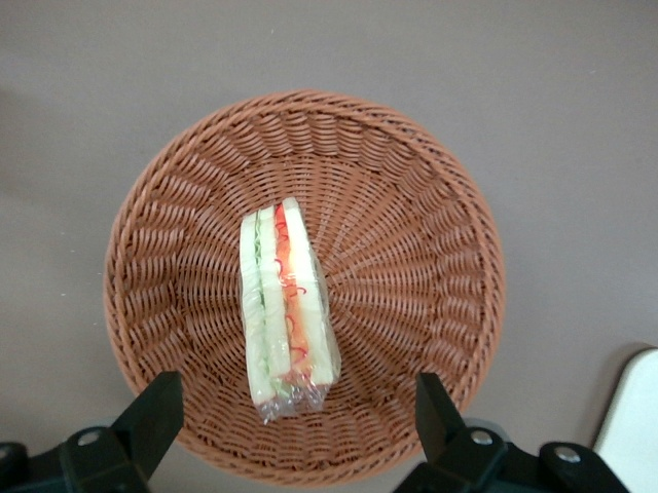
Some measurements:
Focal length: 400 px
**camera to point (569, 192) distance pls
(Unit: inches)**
It's about 13.7 inches away.

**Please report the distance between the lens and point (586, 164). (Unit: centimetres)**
34.8 centimetres or so.

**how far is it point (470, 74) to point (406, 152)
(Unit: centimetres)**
Looks like 11.1 centimetres.

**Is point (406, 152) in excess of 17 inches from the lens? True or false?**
False

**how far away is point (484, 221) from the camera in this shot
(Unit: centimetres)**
Its depth is about 28.8 centimetres.

